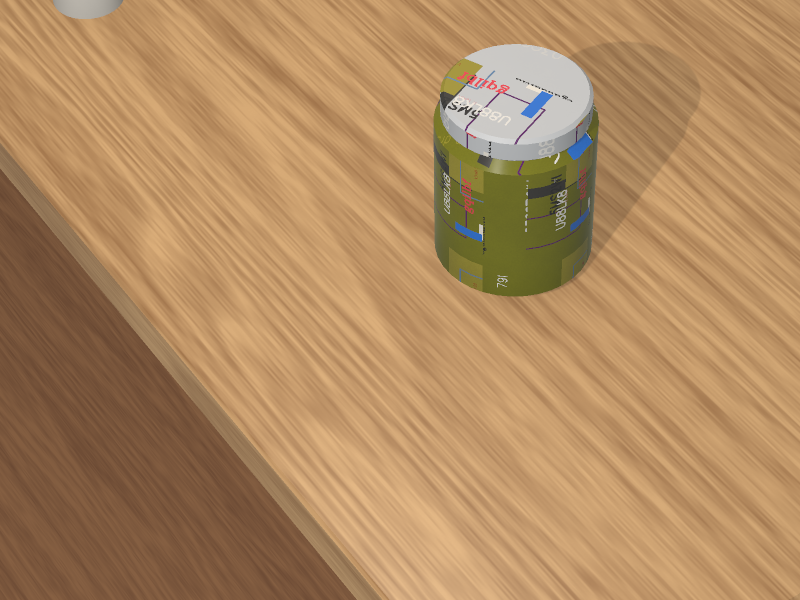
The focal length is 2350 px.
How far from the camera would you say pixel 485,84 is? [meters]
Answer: 1.23 meters
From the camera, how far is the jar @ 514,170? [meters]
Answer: 1.21 meters
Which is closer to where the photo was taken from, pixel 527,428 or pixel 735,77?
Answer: Pixel 527,428
